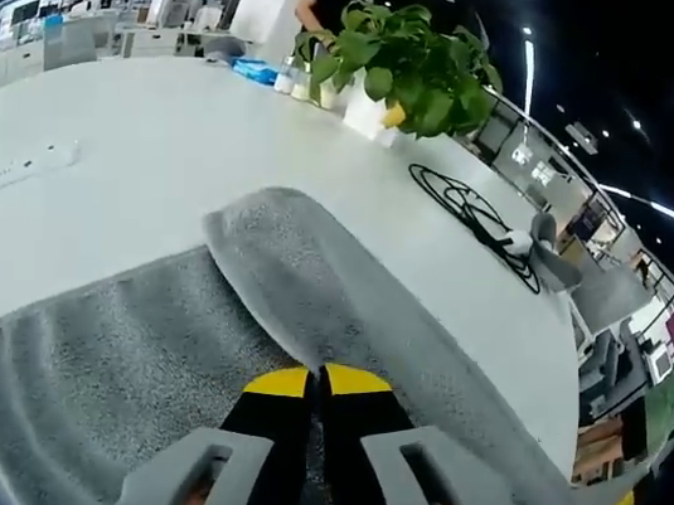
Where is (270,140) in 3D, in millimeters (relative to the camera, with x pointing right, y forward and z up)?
(-83, 307, 140)

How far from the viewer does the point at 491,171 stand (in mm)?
1205

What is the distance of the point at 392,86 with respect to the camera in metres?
0.35

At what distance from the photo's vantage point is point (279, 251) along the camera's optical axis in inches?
5.99

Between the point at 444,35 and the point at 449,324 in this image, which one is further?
the point at 444,35

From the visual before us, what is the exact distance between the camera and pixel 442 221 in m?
0.36

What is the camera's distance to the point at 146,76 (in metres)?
0.34

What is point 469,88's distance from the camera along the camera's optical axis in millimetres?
350

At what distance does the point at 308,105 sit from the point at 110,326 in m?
0.54

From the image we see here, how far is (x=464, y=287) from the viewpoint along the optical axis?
25.9 centimetres

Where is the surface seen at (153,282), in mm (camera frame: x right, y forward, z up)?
(-101, 122, -17)

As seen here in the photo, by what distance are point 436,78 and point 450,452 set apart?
1.518 feet

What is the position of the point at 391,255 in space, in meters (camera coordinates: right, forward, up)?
(0.049, 0.240, -0.002)

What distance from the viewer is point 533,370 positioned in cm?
21.4

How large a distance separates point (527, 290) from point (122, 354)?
48.3 centimetres

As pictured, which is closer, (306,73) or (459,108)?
(459,108)

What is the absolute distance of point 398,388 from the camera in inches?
5.08

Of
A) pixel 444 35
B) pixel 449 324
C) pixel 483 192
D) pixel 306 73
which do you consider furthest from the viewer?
pixel 483 192

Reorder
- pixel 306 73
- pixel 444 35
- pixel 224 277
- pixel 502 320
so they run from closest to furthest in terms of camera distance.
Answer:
pixel 224 277 → pixel 502 320 → pixel 444 35 → pixel 306 73

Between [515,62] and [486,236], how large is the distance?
17.295 feet

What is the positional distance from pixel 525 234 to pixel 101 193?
1.888ft

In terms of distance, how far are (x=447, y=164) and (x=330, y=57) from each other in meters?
0.45

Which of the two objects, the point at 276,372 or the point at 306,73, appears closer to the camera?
the point at 276,372
